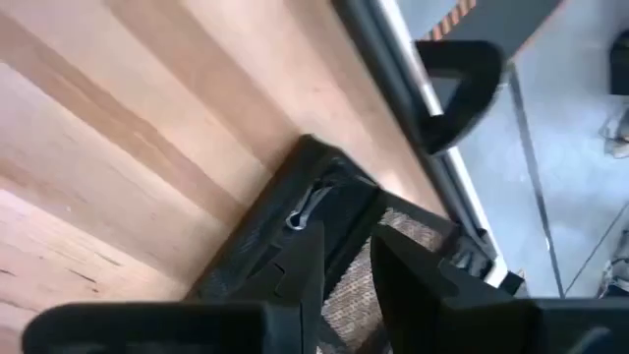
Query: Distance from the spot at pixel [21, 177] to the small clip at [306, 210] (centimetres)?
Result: 14.0 centimetres
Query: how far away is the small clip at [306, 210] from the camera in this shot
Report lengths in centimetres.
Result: 20.6 centimetres
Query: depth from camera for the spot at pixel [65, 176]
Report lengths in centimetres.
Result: 14.2 centimetres
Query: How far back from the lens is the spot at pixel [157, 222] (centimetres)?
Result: 17.1 centimetres
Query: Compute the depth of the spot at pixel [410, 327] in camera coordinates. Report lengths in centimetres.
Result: 7.1 centimetres
